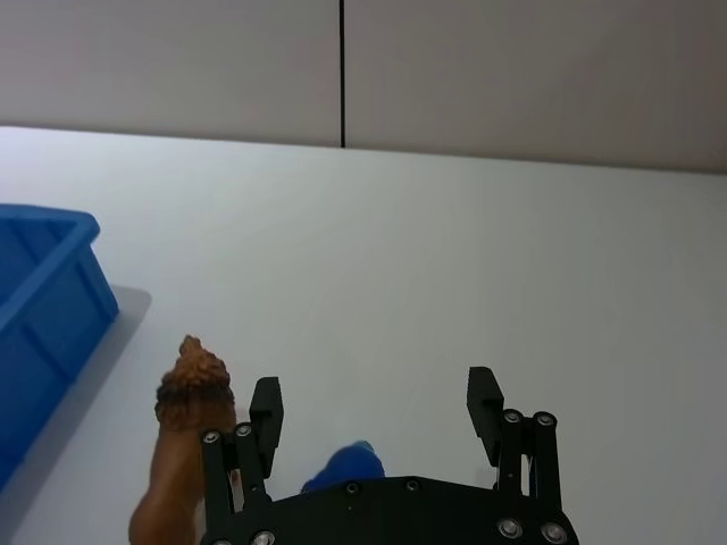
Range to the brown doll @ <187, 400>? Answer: 18.5 centimetres
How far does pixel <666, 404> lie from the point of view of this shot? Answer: 26.2 centimetres
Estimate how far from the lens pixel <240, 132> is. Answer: 48.7 centimetres
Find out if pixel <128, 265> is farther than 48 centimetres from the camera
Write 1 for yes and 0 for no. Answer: 0
